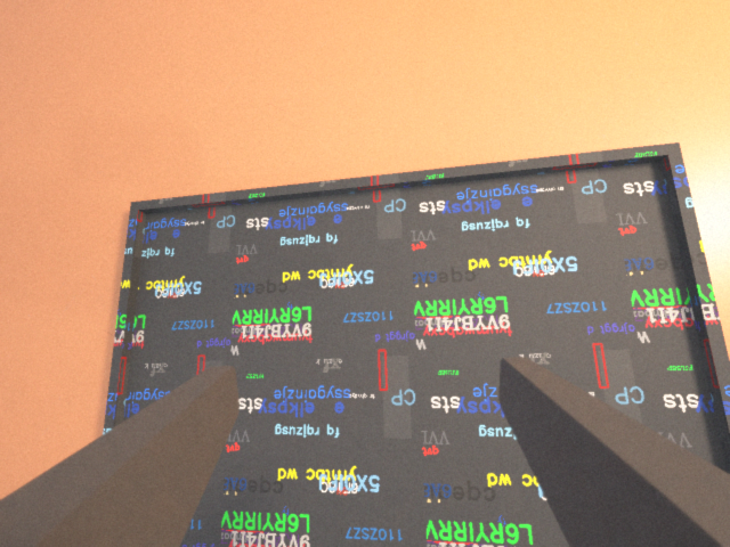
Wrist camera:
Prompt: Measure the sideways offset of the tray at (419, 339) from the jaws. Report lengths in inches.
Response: right 1.1 inches

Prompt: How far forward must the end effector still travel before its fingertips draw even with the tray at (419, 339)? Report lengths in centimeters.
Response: 9.6 centimeters

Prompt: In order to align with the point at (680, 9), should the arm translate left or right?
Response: right

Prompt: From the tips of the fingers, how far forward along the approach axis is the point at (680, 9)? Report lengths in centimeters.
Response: 15.2 centimeters

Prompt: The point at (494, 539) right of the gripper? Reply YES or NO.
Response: YES

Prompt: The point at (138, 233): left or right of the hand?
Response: left

